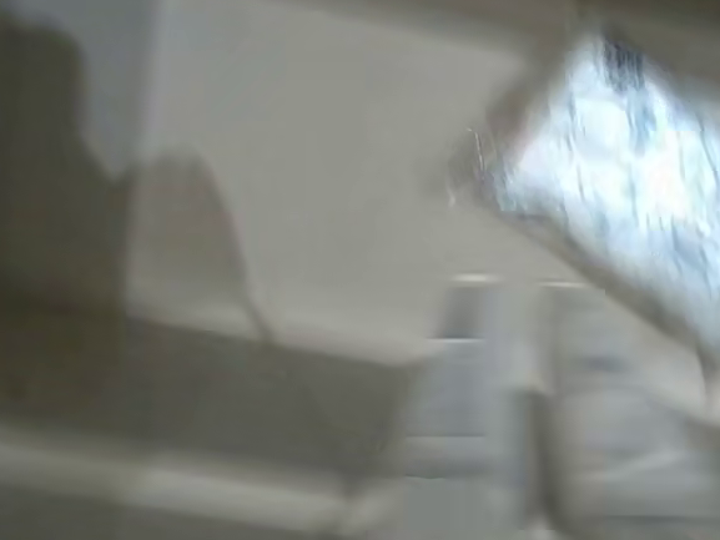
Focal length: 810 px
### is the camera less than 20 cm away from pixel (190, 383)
Nope

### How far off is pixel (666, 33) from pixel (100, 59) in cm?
About 28.5 cm

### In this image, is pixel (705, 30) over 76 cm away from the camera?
Nope

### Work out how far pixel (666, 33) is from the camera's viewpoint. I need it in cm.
About 41.7 cm

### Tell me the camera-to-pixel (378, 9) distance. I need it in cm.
About 41.6 cm

